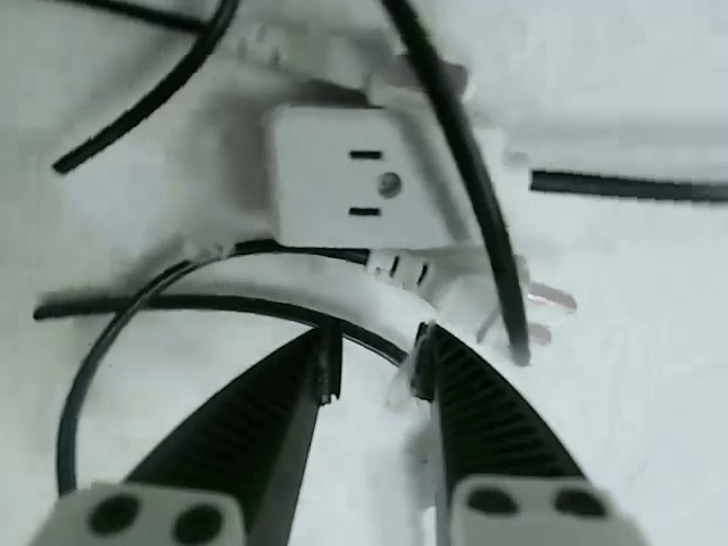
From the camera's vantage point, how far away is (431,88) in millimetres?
100

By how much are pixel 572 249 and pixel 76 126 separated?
0.417ft

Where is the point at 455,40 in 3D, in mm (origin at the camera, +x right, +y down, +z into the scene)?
(23, -52, 121)

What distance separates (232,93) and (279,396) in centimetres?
6.8

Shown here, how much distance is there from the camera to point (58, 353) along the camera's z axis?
0.442 ft

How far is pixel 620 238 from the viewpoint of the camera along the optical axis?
0.14m

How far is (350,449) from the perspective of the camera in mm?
156

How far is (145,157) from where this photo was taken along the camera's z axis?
12.0cm

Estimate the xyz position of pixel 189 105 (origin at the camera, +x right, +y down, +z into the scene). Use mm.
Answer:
(-38, -37, 118)

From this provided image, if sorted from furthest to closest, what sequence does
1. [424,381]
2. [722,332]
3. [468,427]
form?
[722,332]
[424,381]
[468,427]

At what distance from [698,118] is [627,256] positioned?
3.9 centimetres

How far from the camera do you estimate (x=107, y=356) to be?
136 mm

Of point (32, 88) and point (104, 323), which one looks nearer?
point (32, 88)

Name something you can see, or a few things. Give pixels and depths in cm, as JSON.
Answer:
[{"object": "black lead", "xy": [455, 135], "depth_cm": 10.3}, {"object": "outlet", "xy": [353, 178], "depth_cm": 11.1}, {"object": "plug", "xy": [469, 298], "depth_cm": 13.4}]

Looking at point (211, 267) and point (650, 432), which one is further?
point (650, 432)

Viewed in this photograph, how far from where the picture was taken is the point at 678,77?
0.421ft

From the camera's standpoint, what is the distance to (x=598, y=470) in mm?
168

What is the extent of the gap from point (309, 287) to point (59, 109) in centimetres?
7.0
